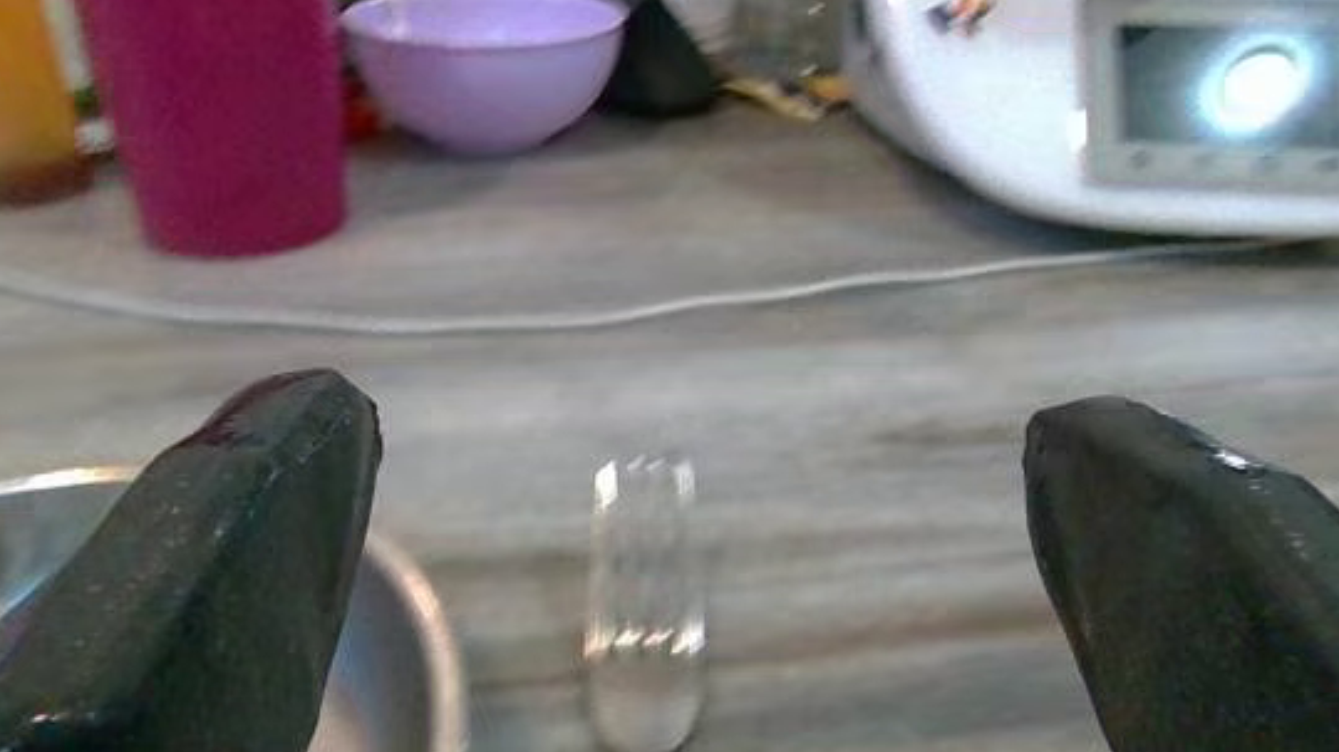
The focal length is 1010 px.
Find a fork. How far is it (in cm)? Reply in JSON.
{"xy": [643, 626], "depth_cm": 22.6}
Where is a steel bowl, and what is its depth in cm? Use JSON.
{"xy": [370, 723], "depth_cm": 18.1}
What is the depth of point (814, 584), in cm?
24.1
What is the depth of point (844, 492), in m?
0.27
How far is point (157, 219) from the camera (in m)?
0.40
